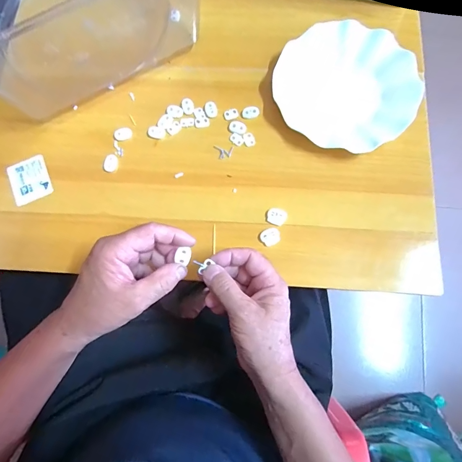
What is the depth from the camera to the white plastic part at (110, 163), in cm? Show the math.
Edge pixels: (110, 153), (110, 172)
Actual span across the line of sight ≈ 2.5 cm
Span in pixels = 172 - 153 = 19 px
Focal length ≈ 330 px
Depth = focal length * actual span / span in pixels = 330 * 2.5 / 19 = 43.4 cm
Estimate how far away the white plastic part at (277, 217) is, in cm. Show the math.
Edge pixels: (265, 217), (287, 217)
Actual span across the line of sight ≈ 2.7 cm
Span in pixels = 287 - 265 = 22 px
Depth = focal length * actual span / span in pixels = 330 * 2.7 / 22 = 40.5 cm
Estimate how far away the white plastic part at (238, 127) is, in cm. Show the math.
Edge pixels: (228, 125), (247, 129)
Actual span across the line of sight ≈ 2.5 cm
Span in pixels = sqrt((247 - 228)^2 + (129 - 125)^2) = 19 px
Depth = focal length * actual span / span in pixels = 330 * 2.5 / 19 = 43.4 cm
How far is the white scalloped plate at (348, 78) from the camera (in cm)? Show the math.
Edge pixels: (272, 86), (425, 86)
Actual span across the line of sight ≈ 19.8 cm
Span in pixels = 425 - 272 = 153 px
Depth = focal length * actual span / span in pixels = 330 * 19.8 / 153 = 42.7 cm
